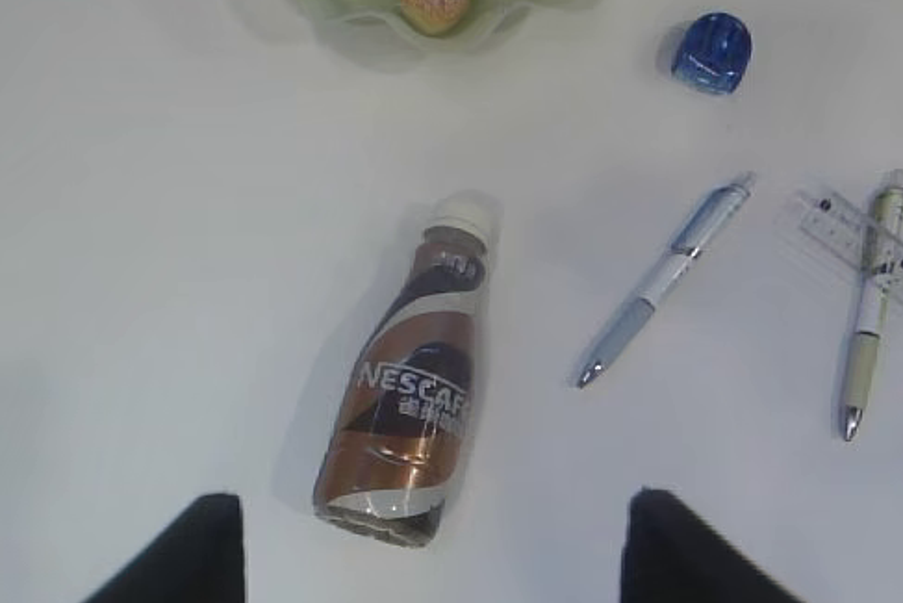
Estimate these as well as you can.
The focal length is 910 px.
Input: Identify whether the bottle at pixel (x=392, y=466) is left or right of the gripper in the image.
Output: From the hand's current position, the bottle at pixel (x=392, y=466) is to the left.
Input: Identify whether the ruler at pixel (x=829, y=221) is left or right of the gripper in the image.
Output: From the hand's current position, the ruler at pixel (x=829, y=221) is to the right.
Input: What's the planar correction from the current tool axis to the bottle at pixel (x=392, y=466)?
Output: Aligning the claw with the bottle at pixel (x=392, y=466) in the gripper's own frame takes 1.5 cm left and 12.4 cm down.
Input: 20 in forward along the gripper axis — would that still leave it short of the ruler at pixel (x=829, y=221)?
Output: Nope
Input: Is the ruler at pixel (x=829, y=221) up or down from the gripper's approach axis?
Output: In the end effector's frame, the vertical direction toward the ruler at pixel (x=829, y=221) is down.
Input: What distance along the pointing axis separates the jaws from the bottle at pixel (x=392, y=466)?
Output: Projected onto the approach axis, the distance from the fingertips to the bottle at pixel (x=392, y=466) comes to 23.5 cm.
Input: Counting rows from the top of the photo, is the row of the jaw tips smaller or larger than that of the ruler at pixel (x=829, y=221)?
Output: The row number is larger for the jaw tips.
